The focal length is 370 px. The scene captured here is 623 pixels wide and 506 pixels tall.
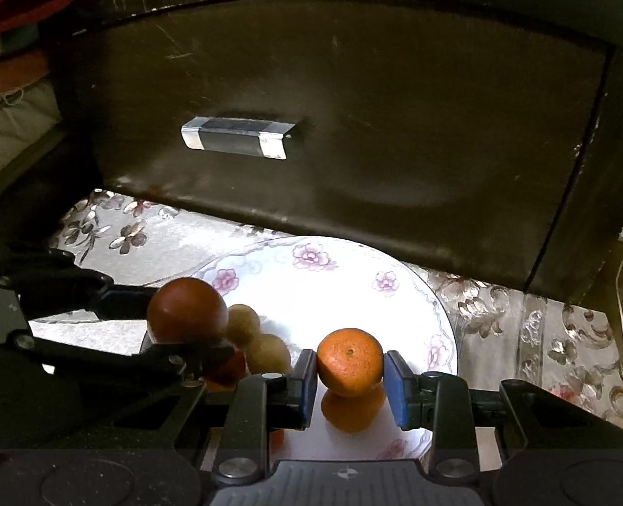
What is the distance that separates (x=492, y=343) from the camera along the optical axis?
0.703 feet

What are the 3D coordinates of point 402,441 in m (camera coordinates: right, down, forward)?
(0.042, 0.090, 0.157)

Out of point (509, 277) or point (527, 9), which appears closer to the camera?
point (527, 9)

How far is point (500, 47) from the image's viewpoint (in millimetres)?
151

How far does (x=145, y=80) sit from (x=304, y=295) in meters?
0.218

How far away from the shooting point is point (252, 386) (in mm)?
89

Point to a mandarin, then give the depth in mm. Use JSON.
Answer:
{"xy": [349, 361], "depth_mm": 129}

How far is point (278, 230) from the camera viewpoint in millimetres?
302

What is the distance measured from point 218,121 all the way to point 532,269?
248 millimetres

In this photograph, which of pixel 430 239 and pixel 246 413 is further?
pixel 430 239

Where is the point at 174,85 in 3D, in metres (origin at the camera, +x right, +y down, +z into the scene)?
(-0.109, -0.130, 0.255)

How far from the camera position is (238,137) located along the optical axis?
241 mm

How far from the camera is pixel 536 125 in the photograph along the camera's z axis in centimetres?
16.7

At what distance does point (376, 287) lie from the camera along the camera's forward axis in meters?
0.236

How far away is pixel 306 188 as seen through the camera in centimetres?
26.9

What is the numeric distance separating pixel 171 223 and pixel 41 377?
10.10 inches

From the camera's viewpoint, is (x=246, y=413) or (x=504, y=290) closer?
(x=246, y=413)

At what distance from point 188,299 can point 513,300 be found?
209 millimetres
